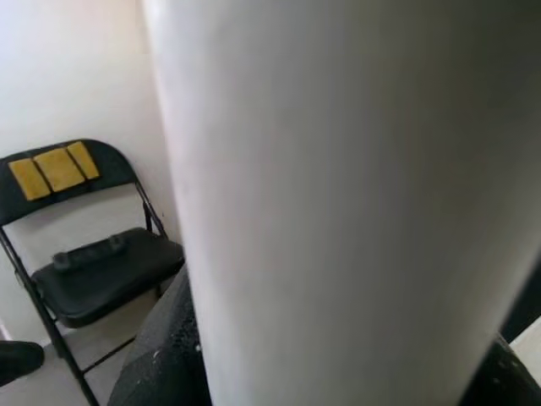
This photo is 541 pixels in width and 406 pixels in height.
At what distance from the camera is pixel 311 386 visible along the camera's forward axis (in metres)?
0.064

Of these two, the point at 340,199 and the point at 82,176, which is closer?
the point at 340,199

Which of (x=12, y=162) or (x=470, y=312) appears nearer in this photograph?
(x=470, y=312)

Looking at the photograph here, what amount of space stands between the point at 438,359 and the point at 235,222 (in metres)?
0.044

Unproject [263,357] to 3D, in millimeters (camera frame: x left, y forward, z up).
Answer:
(1, 64, -29)

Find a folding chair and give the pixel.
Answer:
(85,255)

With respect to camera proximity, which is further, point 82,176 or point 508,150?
point 82,176

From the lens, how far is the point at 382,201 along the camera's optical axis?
5.3 centimetres

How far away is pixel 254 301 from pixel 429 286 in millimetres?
30

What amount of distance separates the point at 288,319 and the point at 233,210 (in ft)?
0.071

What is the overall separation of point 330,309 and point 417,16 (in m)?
0.049

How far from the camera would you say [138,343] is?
2.75 inches

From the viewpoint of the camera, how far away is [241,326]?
2.47 inches

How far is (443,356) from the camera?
6.1 cm

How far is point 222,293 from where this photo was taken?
0.210 ft

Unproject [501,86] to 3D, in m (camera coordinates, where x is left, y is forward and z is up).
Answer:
(-0.035, 0.051, 0.017)

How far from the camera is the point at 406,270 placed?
0.055 meters

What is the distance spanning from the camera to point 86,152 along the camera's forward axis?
1.015 m
